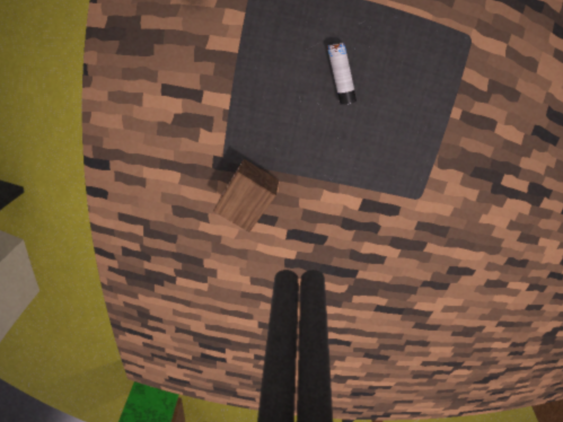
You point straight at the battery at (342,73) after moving 0.039 meters right and 0.052 meters up.
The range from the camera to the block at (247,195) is 0.361 meters.
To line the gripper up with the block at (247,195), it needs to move 0.063 meters left.
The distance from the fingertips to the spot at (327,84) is 0.280 meters.
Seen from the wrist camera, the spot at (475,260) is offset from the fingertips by 0.261 meters right.
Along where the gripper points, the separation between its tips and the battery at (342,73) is 0.257 meters.
